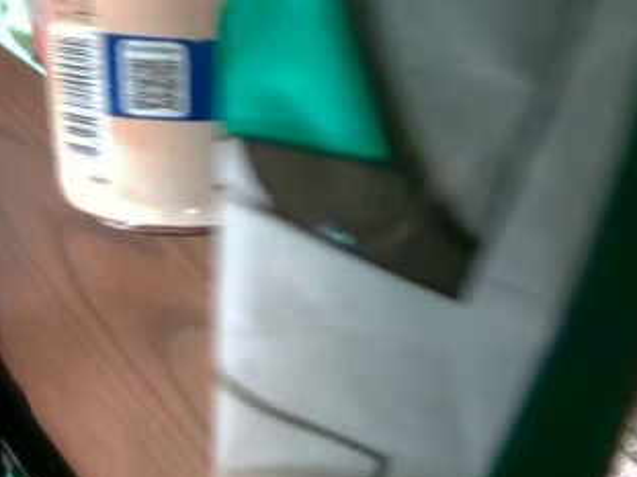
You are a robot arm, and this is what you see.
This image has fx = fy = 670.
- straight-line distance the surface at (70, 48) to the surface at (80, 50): 0.003 m.
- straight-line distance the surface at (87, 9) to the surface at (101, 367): 0.245 m.
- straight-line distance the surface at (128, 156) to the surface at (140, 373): 0.192 m.
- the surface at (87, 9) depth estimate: 0.133 m.
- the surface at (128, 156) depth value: 0.142 m.
